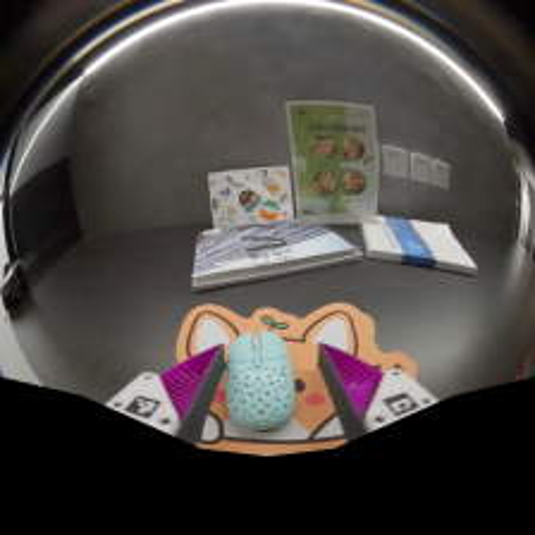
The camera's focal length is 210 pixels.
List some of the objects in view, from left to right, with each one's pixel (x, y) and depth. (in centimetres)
- white card with stickers: [146, 400]; 7.0 cm
- white card with stickers: [259, 194]; 52.0 cm
- mint green computer mouse: [261, 395]; 13.5 cm
- striped book: [273, 249]; 39.5 cm
- orange fox mouse pad: [316, 423]; 13.8 cm
- green menu sign: [333, 144]; 40.5 cm
- white wall switch: [395, 161]; 46.2 cm
- white card with stickers: [397, 397]; 6.7 cm
- white and blue book: [400, 240]; 38.9 cm
- white wall switch: [421, 165]; 45.1 cm

